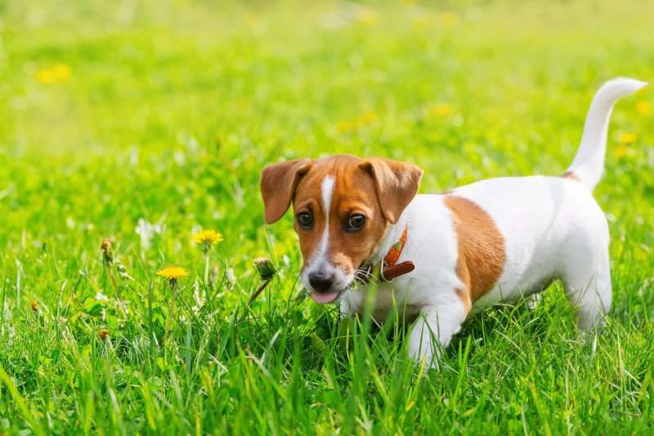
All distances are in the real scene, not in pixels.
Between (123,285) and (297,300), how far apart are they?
80cm

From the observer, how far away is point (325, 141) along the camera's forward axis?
6.19 m

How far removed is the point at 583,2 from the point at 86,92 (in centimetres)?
809

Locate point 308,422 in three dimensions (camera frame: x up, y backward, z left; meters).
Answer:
(-0.59, -2.40, 0.05)

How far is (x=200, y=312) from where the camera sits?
125 inches

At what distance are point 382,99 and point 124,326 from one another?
17.4 feet

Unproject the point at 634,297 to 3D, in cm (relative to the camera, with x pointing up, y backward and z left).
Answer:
(-36, -376, -140)

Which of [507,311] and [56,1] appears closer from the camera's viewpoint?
[507,311]

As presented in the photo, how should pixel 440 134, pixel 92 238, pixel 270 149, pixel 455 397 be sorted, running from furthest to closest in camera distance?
pixel 440 134 > pixel 270 149 > pixel 92 238 > pixel 455 397

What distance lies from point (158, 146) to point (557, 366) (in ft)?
14.2

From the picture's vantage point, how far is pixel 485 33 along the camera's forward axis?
11117 mm

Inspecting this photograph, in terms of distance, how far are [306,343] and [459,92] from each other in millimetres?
5503

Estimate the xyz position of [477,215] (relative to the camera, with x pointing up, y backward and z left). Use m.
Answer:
(0.01, -3.46, -0.63)

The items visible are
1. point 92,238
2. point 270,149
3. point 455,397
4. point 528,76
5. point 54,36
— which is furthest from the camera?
point 54,36

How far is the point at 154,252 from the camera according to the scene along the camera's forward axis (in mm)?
4246

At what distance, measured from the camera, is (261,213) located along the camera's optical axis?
4.82 metres

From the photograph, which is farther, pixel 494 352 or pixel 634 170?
pixel 634 170

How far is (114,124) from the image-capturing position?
25.9 ft

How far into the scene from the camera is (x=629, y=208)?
517 cm

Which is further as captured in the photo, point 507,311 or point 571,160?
point 571,160

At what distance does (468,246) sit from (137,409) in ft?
4.77

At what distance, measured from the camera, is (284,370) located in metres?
2.86

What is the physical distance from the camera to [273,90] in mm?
8656
